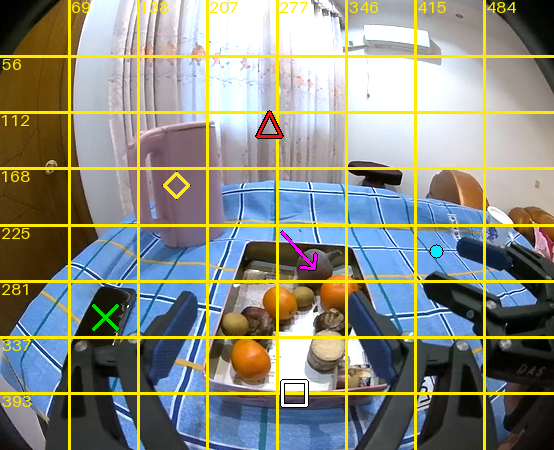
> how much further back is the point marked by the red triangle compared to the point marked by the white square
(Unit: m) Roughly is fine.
1.17 metres
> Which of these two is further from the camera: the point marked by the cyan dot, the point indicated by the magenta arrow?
the point marked by the cyan dot
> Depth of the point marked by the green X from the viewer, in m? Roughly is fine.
0.20 metres
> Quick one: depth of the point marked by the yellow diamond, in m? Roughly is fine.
0.31 metres
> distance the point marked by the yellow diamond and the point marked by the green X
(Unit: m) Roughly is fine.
0.23 metres
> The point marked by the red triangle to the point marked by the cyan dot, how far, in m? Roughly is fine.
1.29 metres
